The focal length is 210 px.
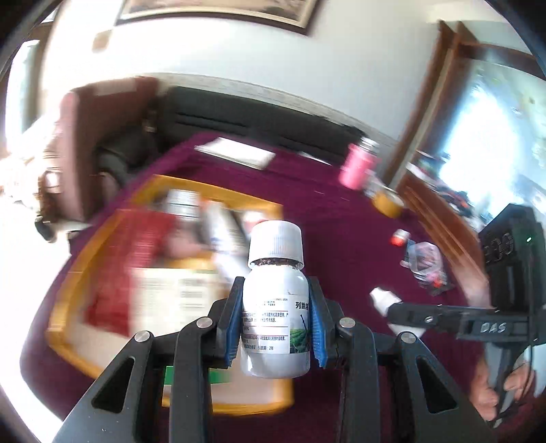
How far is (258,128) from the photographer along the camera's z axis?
1.378 meters

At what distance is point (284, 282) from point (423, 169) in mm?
1555

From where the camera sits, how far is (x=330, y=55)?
119.9cm

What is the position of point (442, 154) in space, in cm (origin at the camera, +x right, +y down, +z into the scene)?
(113.9, -51.1, 99.5)

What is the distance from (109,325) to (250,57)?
1.815 meters

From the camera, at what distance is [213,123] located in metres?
1.326

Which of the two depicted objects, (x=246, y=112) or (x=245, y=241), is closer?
(x=245, y=241)

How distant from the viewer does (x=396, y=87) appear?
130.4 centimetres

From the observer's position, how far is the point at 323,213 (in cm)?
46.8

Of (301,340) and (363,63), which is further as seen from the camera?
(363,63)

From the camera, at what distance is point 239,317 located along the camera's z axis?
86 mm

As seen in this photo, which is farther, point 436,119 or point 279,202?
point 436,119

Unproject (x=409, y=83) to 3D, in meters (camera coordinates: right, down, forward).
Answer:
(1.249, -1.354, 1.247)

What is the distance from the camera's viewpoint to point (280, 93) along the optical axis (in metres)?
1.432

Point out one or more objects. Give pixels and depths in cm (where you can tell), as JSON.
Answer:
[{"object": "dropper bottle", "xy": [384, 300]}, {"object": "pink cup", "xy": [357, 165], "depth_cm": 61.5}, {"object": "clear plastic bag", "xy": [425, 262]}, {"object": "yellow tray", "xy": [276, 399], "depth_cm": 15.0}, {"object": "yellow tape roll", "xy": [389, 201], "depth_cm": 58.3}, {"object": "dark sofa", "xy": [256, 116], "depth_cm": 135.7}]

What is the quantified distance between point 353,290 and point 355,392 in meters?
0.288

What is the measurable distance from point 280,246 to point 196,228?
0.211 m

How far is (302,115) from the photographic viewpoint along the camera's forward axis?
4.732 feet
